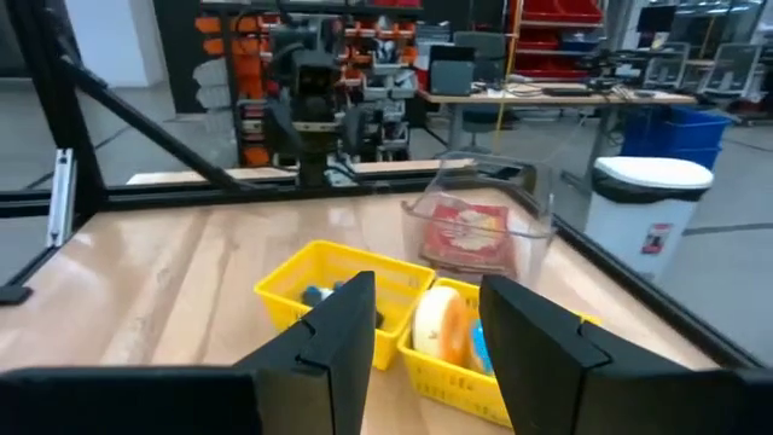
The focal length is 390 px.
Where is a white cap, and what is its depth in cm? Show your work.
Location: (661, 173)
Endpoints: (599, 169), (712, 175)
Size in the image = √((712 − 599)² + (175 − 169)²) = 113 px
Real size ≈ 45.6 cm
Depth = focal length × real size ÷ size in the image = 390 × 45.6 ÷ 113 = 157.4 cm
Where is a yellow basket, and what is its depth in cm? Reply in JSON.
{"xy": [326, 264], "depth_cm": 46.1}
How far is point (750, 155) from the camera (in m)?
3.838
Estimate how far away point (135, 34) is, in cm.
356.1
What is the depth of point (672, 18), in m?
4.123
